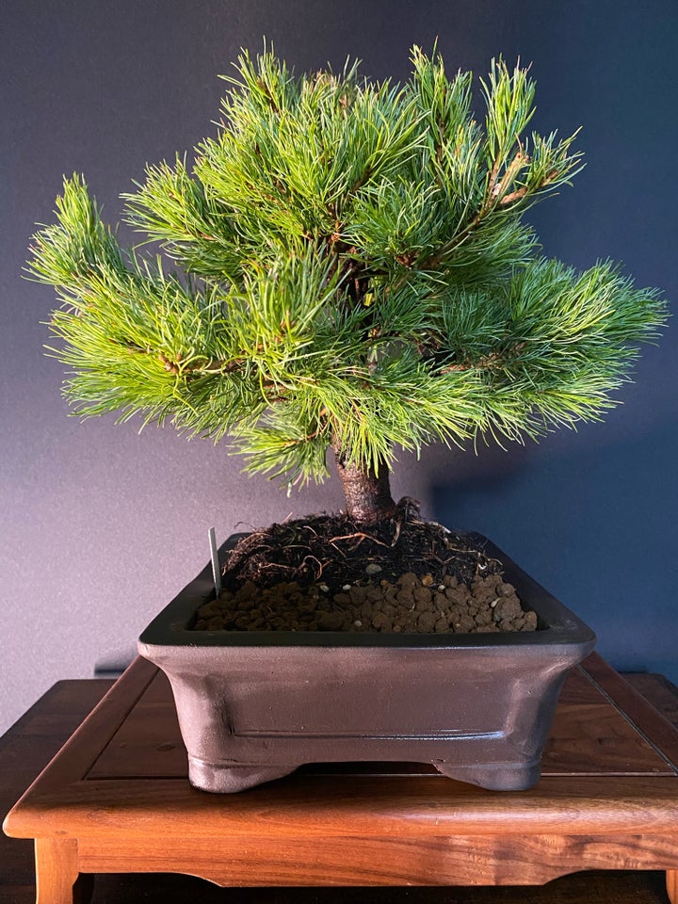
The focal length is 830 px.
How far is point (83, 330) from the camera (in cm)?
54.5
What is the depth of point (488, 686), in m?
0.58
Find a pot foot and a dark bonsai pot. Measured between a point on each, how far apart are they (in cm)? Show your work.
Pot foot: at (233, 775), depth ≈ 60.4 cm
Dark bonsai pot: at (364, 693), depth ≈ 58.4 cm
Difference in the image plane ≈ 11.6 cm
Depth difference = 60.4 − 58.4 = 2.0 cm
Straight-line distance = √(difference in the image plane² + depth difference²) = √(11.6² + 2.0²) = 11.8 cm
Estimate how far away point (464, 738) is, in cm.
59.7
